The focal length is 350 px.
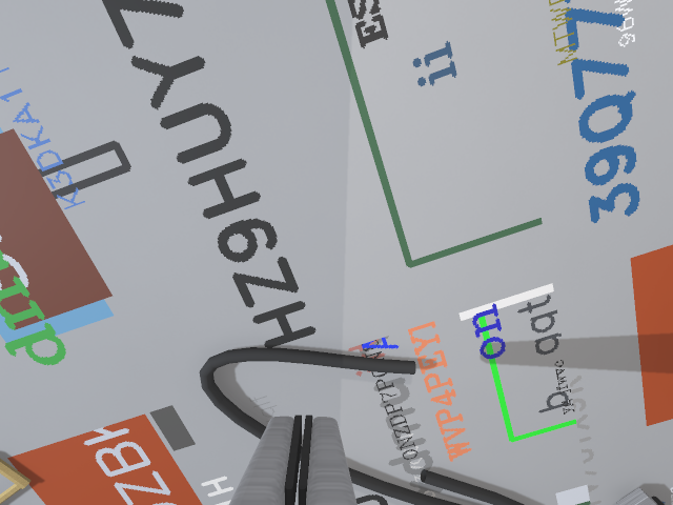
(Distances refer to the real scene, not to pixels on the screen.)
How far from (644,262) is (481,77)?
8.6 centimetres

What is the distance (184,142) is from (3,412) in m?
0.12

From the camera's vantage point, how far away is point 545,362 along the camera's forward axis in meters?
0.13

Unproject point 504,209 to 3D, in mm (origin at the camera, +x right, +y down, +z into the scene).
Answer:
(55, -14, 115)

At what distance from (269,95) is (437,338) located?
0.10 meters

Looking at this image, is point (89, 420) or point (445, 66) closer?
point (445, 66)

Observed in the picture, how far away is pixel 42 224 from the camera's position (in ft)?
0.37

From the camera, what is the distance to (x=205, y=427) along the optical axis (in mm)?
137

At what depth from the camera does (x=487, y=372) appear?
134 millimetres

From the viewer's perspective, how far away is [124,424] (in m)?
0.14

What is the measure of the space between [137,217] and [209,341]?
49 mm

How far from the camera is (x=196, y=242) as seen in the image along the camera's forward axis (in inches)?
4.54

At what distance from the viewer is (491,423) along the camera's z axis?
0.14 m

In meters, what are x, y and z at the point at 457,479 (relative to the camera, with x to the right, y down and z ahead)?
(0.051, 0.096, 0.150)

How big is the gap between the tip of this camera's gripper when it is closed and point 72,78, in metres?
0.12

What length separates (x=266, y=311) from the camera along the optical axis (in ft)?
0.41

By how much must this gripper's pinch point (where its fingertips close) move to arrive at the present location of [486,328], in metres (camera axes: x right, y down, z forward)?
(0.063, -0.019, 0.033)

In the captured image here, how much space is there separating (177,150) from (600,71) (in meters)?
0.13

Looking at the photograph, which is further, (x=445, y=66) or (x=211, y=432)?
(x=211, y=432)

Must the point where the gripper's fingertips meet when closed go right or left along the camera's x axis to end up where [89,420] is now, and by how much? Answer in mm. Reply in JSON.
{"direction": "left", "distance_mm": 85}

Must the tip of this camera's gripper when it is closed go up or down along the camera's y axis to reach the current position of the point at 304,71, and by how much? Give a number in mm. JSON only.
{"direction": "up", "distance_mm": 99}

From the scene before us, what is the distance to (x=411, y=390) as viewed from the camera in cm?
13.5

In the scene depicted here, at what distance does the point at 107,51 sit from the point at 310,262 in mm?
83

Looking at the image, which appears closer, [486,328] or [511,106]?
[511,106]

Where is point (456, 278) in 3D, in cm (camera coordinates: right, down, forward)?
(4.1, 0.9, 12.2)
